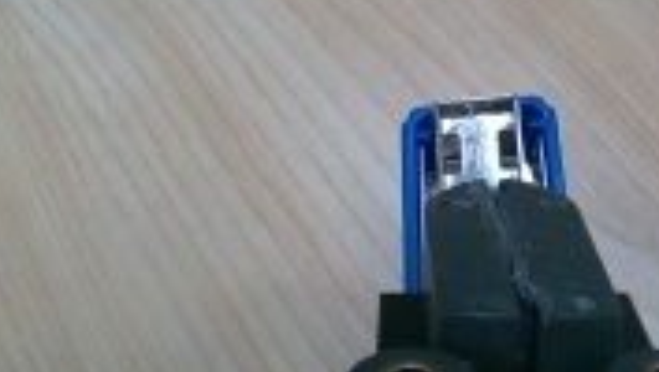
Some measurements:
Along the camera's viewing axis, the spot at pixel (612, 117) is 17 cm out.
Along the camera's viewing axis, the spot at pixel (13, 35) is 23 cm out.
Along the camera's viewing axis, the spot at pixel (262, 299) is 16 cm out.
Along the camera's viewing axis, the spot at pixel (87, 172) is 20 cm out.
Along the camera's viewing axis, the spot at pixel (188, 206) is 18 cm out.
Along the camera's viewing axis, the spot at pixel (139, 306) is 17 cm out.
